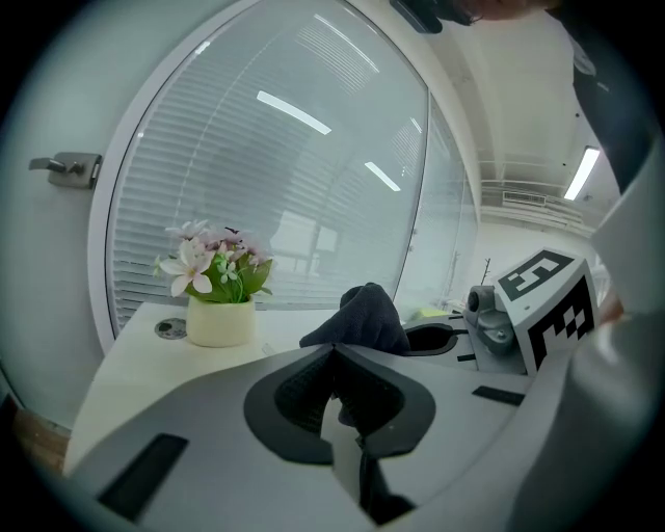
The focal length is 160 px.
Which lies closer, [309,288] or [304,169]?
[304,169]

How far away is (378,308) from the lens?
12.7 cm

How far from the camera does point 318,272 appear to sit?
0.498 m

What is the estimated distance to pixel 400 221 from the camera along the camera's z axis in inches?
26.88

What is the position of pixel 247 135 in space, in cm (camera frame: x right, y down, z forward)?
(-19.9, -31.5, 28.0)

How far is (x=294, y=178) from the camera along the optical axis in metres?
0.378

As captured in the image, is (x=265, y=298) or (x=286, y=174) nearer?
(x=286, y=174)

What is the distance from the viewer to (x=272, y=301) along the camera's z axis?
0.425 m

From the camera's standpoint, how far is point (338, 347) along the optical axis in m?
0.097

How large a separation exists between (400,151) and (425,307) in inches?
44.09

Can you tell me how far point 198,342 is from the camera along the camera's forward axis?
0.615ft

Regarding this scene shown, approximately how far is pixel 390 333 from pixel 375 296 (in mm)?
34

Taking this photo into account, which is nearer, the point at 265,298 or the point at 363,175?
the point at 265,298

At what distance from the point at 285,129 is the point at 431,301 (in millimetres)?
1492

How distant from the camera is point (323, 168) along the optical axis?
1.369ft

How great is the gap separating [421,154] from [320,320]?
0.975 metres

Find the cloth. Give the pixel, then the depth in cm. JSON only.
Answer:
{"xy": [357, 318], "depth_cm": 11.7}

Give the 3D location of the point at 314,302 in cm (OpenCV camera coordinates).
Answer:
(-5.8, 11.7, 51.2)
